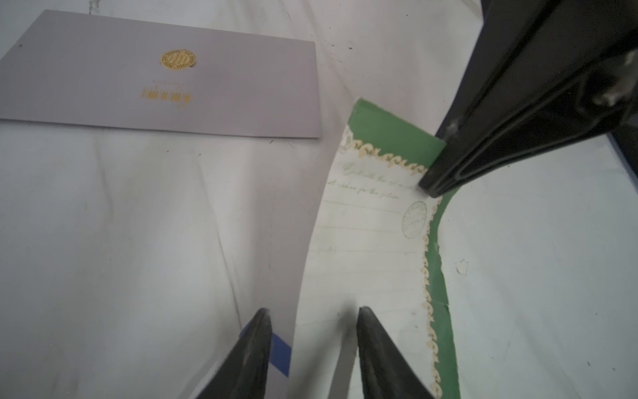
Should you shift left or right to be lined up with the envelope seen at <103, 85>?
Left.
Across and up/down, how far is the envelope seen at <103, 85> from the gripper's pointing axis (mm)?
Left: 149 mm, then up: 81 mm.
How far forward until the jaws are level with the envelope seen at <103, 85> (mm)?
109 mm.
